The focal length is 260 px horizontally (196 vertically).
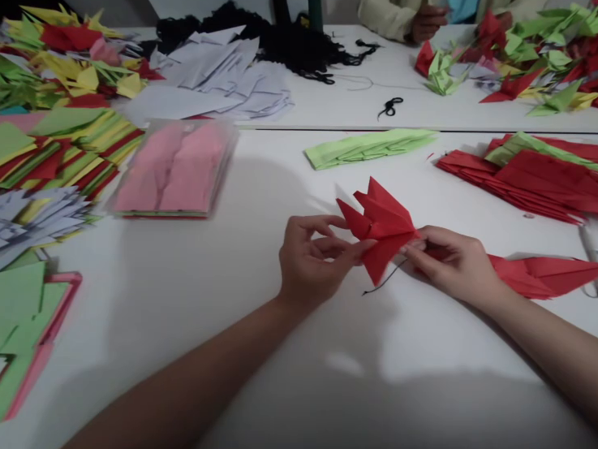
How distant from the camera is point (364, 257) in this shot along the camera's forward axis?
0.754ft

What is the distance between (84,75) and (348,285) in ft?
2.27

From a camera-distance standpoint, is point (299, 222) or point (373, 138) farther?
point (373, 138)

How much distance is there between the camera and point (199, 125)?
0.45 m

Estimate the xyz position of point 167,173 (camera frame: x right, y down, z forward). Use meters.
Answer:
(-0.188, -0.098, 0.403)

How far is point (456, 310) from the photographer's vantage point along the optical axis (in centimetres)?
27.2

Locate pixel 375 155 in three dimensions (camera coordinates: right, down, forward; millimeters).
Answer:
(127, -151, 413)

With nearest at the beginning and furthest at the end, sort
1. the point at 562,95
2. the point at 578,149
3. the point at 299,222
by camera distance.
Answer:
the point at 299,222
the point at 578,149
the point at 562,95

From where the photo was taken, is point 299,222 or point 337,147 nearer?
point 299,222

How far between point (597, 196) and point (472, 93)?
36.0 cm

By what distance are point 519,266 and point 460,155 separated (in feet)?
0.80

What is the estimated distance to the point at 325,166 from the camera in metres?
0.41

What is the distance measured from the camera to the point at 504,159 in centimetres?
33.4

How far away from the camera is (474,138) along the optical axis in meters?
0.42

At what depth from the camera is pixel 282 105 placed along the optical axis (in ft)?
1.66

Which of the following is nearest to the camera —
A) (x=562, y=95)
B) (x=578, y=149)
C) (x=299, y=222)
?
(x=299, y=222)

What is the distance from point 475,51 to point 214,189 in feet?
2.26

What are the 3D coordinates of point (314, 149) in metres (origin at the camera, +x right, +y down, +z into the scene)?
(0.027, -0.166, 0.433)

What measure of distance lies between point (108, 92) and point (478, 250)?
0.74 m

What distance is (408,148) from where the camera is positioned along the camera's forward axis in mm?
414

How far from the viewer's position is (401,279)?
303 millimetres

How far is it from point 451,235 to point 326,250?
126mm

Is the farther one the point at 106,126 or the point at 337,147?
the point at 106,126
